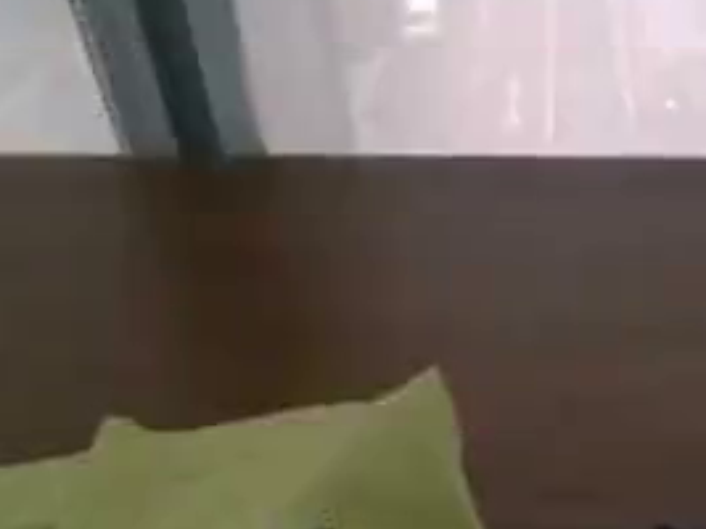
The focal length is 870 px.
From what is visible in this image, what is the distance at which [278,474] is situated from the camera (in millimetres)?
267

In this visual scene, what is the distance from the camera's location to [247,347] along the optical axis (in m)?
0.323

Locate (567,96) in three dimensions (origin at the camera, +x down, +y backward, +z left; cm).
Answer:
(-11.1, -56.9, -14.3)

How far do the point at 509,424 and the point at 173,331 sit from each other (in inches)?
5.34

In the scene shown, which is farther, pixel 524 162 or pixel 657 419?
pixel 524 162

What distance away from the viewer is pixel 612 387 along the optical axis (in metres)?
0.280

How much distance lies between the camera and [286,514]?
0.822 ft

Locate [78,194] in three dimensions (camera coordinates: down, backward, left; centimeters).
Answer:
(-3.2, -43.0, 12.8)

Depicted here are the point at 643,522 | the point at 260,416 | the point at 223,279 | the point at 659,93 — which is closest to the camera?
the point at 643,522

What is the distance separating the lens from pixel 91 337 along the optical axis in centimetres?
34.1

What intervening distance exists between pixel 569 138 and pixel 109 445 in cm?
40.2

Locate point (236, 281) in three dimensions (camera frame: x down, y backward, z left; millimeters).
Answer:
(8, -358, 46)

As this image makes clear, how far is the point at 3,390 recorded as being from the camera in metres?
0.322

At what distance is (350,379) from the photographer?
0.302 m

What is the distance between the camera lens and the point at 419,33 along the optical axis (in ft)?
1.858

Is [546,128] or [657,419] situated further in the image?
[546,128]

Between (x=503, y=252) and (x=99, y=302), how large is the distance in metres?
0.163

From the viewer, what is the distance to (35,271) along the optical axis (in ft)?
1.255

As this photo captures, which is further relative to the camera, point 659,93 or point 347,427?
point 659,93

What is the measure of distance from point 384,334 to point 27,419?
0.416ft

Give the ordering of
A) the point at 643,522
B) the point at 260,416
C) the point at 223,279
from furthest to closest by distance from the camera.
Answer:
the point at 223,279 > the point at 260,416 > the point at 643,522

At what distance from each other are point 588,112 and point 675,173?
8.08 inches

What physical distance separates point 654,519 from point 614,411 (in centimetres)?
4.5
